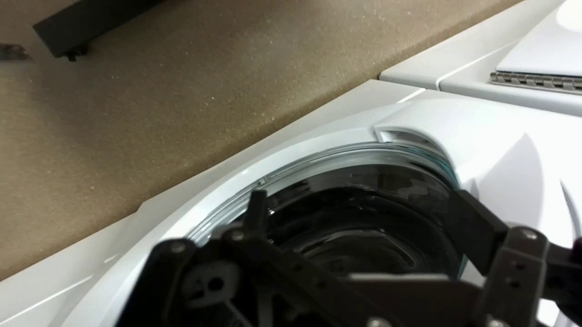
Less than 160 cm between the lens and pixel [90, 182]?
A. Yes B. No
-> A
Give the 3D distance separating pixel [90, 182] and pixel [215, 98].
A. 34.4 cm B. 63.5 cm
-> A
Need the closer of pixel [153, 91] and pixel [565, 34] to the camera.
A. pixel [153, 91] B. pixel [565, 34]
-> B
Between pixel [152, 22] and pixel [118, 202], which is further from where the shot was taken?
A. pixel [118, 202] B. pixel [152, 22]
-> A
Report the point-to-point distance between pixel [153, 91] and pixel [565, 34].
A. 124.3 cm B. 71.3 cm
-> B
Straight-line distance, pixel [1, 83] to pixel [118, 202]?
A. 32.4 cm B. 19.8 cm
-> A
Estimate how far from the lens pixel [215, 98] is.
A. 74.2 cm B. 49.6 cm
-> A
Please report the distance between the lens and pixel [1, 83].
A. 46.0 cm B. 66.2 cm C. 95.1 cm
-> B
